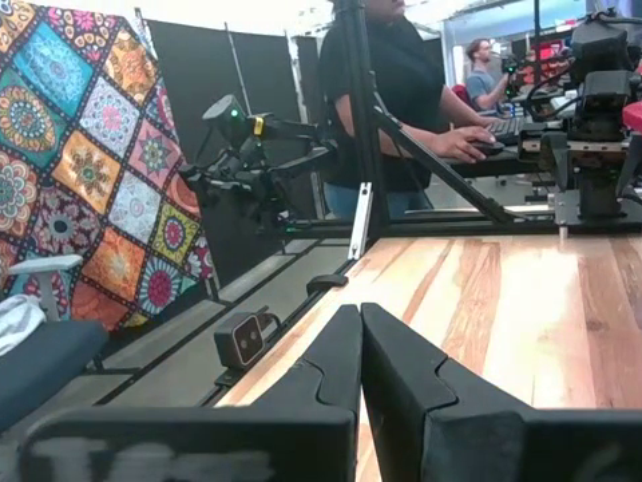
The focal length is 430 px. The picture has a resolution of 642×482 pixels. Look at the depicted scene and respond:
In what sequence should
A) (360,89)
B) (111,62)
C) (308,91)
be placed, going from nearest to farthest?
(360,89), (111,62), (308,91)

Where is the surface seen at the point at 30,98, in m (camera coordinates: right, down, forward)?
(-1.239, -0.606, 1.824)

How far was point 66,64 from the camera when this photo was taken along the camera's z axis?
1975mm

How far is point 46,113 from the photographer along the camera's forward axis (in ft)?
6.191

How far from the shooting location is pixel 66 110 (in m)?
1.970

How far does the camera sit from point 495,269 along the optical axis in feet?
1.978

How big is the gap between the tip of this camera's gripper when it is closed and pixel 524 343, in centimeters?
38.2

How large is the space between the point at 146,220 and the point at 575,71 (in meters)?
2.219

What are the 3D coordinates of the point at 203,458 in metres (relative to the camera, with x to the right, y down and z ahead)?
(-0.010, 0.019, 0.037)

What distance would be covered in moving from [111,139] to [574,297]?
2240 millimetres

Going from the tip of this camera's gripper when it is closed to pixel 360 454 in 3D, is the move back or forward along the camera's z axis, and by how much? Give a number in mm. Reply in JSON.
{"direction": "forward", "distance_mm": 217}

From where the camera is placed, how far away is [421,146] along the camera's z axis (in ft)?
2.437

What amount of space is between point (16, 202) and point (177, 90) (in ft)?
3.909

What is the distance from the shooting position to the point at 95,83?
211.7 cm

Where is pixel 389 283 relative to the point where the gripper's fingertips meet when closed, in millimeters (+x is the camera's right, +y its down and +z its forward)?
(88, 41, 509)

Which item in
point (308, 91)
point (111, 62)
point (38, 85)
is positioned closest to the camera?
point (38, 85)

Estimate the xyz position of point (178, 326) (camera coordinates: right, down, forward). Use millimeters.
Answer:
(-836, 498, 2532)

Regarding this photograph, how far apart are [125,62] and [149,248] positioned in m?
0.994

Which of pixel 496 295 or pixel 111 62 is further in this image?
pixel 111 62

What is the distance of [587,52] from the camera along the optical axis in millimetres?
536

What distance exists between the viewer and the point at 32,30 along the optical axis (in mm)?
1839

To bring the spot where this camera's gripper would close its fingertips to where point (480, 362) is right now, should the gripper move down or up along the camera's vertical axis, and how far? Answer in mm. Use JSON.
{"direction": "down", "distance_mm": 96}

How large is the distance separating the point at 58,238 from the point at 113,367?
73.1 centimetres

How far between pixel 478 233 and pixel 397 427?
729 millimetres

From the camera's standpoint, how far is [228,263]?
2.980 meters

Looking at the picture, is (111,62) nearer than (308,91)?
Yes

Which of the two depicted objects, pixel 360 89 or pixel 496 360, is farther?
pixel 360 89
